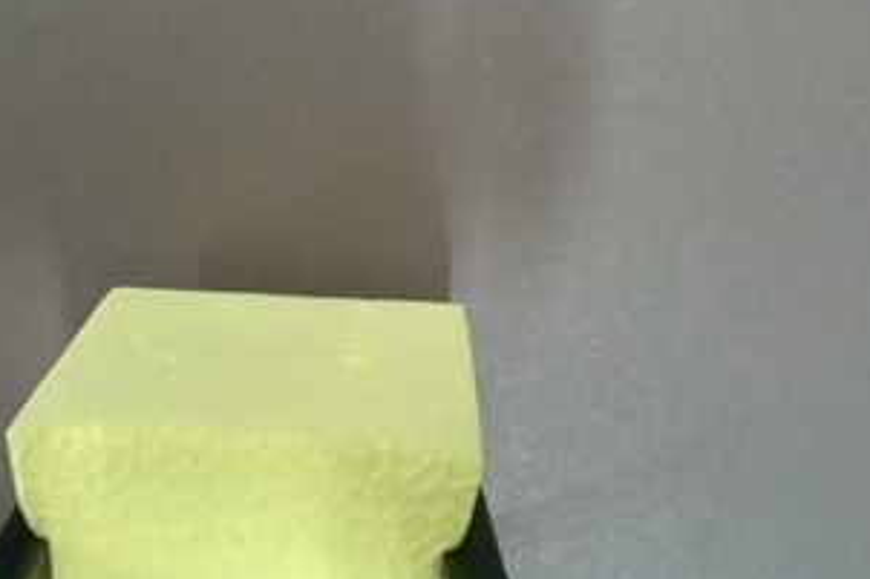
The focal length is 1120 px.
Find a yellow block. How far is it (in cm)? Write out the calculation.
Location: (246, 468)
Edges: (53, 564), (439, 564)
Size in pixels = 439 - 53 = 386 px
True size ~ 4.7 cm
Depth = focal length * true size / size in pixels = 1120 * 4.7 / 386 = 13.6 cm
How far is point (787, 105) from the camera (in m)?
0.194
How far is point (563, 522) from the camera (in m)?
0.208
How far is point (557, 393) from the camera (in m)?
0.204
